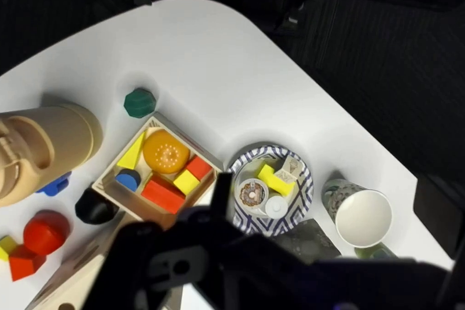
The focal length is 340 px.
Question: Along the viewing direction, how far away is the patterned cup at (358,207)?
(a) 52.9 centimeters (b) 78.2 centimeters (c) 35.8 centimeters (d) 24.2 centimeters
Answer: a

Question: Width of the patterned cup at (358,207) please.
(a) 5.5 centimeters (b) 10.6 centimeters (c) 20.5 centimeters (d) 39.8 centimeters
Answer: b

